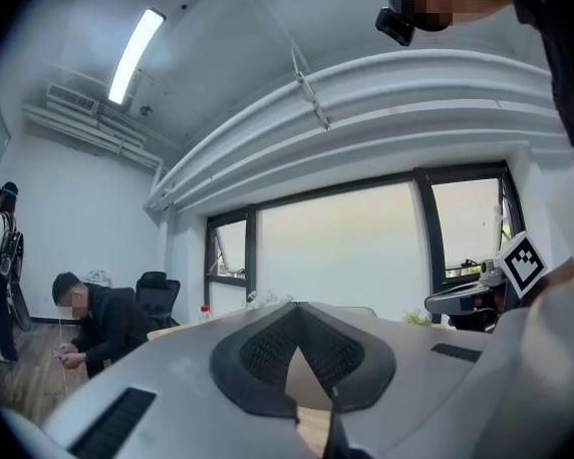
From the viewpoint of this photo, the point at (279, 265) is 1481 mm away.
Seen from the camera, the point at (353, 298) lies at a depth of 1084 mm.
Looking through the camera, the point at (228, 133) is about 899 mm away.
